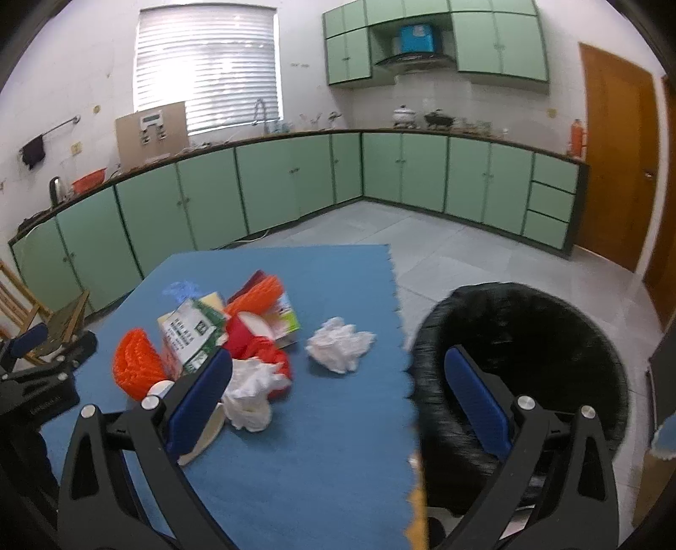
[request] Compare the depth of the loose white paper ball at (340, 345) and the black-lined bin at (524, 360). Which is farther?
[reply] The black-lined bin
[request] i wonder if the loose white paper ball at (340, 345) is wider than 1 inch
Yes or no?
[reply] Yes
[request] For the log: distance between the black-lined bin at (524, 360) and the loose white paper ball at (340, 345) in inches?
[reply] About 13.8 inches
